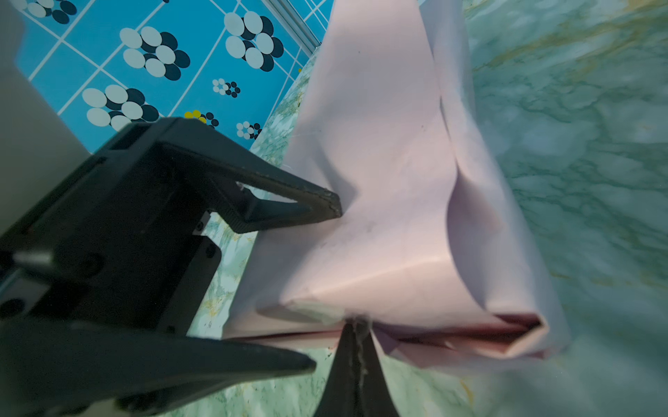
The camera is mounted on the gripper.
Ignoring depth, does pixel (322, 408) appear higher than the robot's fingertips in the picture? no
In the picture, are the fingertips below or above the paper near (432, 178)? below
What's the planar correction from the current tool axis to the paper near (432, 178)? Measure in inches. right by 1.1in, then up by 2.3in
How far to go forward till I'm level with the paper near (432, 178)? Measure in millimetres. approximately 10mm
